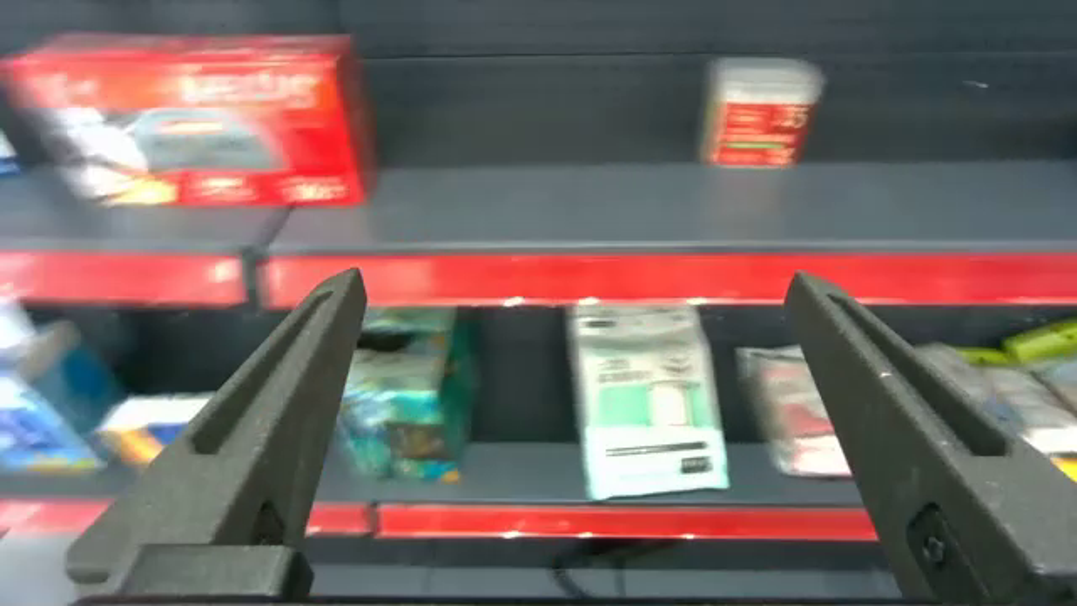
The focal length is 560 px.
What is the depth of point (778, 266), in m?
0.416
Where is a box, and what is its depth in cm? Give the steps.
Position in the image: (189, 120)
Edges: (188, 204), (189, 37)
Size in the image = √((189 - 188)² + (204 - 37)²) = 167 px
Physical size ≈ 13.6 cm
Distance from the camera = focal length × physical size / size in the image = 560 × 13.6 / 167 = 45.6 cm
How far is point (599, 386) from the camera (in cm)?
73.0
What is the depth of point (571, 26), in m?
0.617
